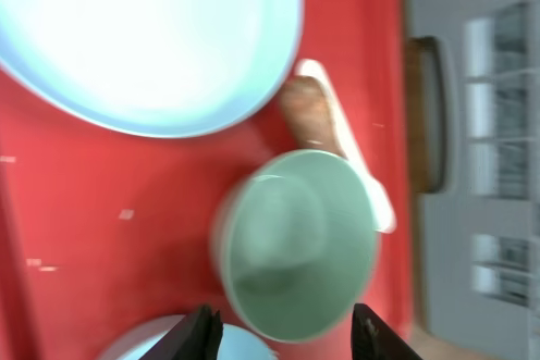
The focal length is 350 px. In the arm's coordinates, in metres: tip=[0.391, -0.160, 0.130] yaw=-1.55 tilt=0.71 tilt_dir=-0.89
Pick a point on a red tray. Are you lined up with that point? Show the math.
Red tray: pixel (85, 271)
Going straight down, the gripper lands at: (153, 244)
Error right in the image ≈ -0.035 m
Error up in the image ≈ -0.011 m
Image right, in the arm's axes = (cos(yaw), sin(yaw)) = (cos(-1.55), sin(-1.55)) = (0.021, -1.000)
Image up, in the arm's axes = (-sin(yaw), cos(yaw)) = (1.000, 0.021)
Move = error right · image right + error up · image up = -0.035 · (0.021, -1.000) + (-0.011) · (1.000, 0.021) = (-0.012, 0.035) m
Target = tip + move = (0.391, -0.160) + (-0.012, 0.035) = (0.379, -0.125) m
Distance to move = √((-0.012)² + 0.035²) = 0.037 m
Lined up (within 0.02 m)? 0.037 ≥ 0.02, so no
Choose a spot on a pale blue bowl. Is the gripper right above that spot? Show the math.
Pale blue bowl: pixel (162, 69)
Going straight down, the gripper lands at: (153, 244)
Error right in the image ≈ 0.005 m
Error up in the image ≈ 0.103 m
Image right, in the arm's axes = (cos(yaw), sin(yaw)) = (cos(-1.55), sin(-1.55)) = (0.021, -1.000)
Image up, in the arm's axes = (-sin(yaw), cos(yaw)) = (1.000, 0.021)
Move = error right · image right + error up · image up = 0.005 · (0.021, -1.000) + 0.103 · (1.000, 0.021) = (0.103, -0.003) m
Target = tip + move = (0.391, -0.160) + (0.103, -0.003) = (0.494, -0.163) m
Distance to move = √(0.103² + (-0.003)²) = 0.103 m
Lined up (within 0.02 m)? 0.103 ≥ 0.02, so no
